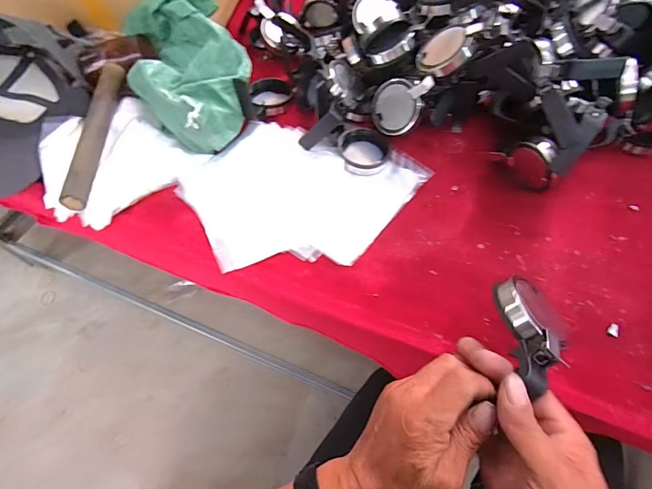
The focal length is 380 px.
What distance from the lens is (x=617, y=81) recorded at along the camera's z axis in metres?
0.429

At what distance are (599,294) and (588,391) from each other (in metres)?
0.110

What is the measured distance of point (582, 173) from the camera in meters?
0.478

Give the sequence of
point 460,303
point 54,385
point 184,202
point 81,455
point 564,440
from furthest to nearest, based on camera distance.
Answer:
point 54,385, point 81,455, point 184,202, point 460,303, point 564,440

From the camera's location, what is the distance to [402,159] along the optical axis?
20.18 inches

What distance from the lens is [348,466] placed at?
0.305m

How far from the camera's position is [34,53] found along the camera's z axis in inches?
23.06

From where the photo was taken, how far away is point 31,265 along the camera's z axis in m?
1.320

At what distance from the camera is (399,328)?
39.5 cm

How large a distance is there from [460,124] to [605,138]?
0.177 m

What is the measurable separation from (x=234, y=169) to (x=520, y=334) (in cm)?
39.5

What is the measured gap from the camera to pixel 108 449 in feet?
3.233

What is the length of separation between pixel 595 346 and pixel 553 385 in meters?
0.063

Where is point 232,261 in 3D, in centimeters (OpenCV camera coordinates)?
(-10.9, 2.0, 44.3)

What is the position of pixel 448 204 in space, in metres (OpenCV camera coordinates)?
(0.158, -0.052, 0.477)

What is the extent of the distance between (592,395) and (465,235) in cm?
20.4

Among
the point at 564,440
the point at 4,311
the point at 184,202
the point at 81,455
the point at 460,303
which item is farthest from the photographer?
the point at 4,311

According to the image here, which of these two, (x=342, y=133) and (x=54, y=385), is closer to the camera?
(x=342, y=133)

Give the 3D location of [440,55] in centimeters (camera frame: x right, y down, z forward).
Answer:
(13.7, -22.5, 44.2)

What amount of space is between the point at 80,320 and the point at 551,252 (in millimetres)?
1258

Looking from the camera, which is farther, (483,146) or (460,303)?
(483,146)

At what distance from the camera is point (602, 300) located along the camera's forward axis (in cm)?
40.2

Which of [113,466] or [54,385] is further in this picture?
[54,385]
